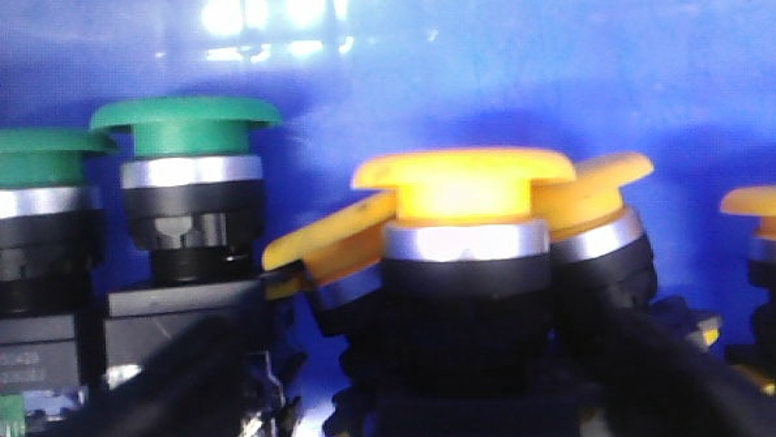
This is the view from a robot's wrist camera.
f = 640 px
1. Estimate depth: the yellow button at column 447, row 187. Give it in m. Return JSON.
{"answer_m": 0.100}
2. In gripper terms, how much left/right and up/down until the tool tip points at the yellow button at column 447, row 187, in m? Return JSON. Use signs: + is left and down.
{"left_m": -0.005, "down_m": -0.041}
